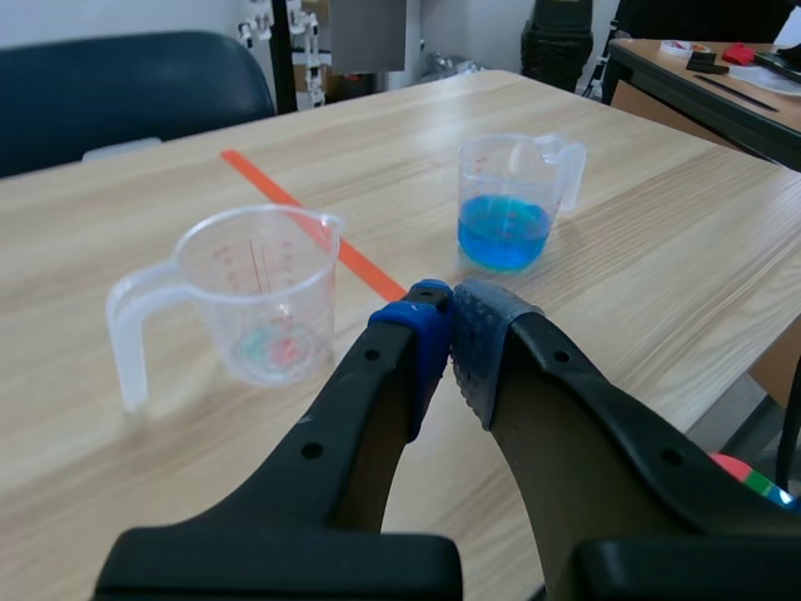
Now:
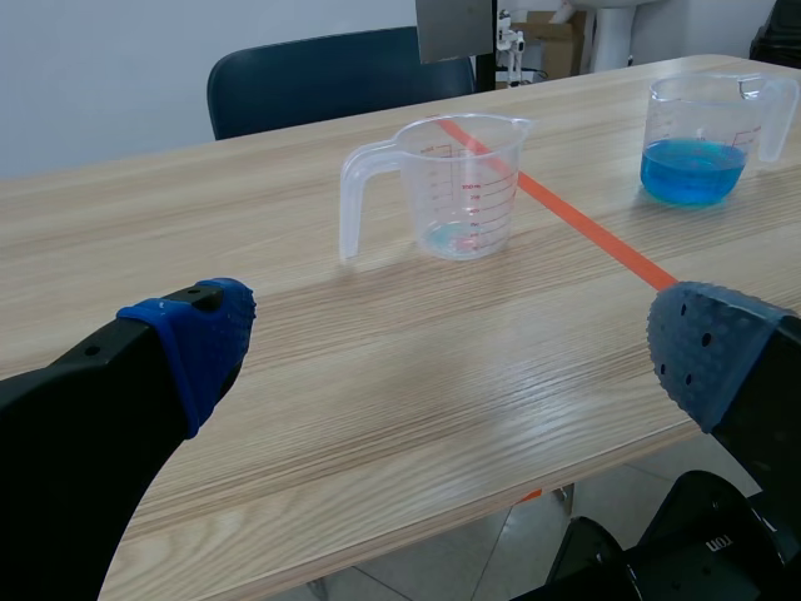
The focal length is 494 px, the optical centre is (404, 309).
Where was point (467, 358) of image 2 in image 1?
hidden
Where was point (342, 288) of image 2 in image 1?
[133, 453]
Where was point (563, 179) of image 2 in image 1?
[382, 242]
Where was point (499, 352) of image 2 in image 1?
hidden
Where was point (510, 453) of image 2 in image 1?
out of view
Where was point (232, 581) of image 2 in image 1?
out of view
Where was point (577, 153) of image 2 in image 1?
[391, 203]
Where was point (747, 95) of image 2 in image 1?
[546, 158]
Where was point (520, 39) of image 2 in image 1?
[313, 22]
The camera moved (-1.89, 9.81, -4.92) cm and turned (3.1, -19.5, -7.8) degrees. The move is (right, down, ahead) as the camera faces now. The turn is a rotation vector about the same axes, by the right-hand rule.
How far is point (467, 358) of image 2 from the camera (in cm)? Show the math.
Match in image 1: hidden, so can't triangulate
Estimated depth ≈ 29.1 cm
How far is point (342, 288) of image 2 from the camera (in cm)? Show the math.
Match in image 1: (133, 453)
Lens distortion: small
Corrected for the turn = (133, 453) rotated by (-3.1, 19.5, 7.8) degrees = (305, 440)
Parallax in y = 440 - 288 = 152 px
Pixels from centre = 440 - 309 = 131 px
Depth = (focal length * move down - pixels from centre * move ahead) / parallax = (494 * 9.81 - 131 * (-4.92)) / 152 = (4846.14 - (-644.52)) / 152 = 5490.66 / 152 = 36.1 cm
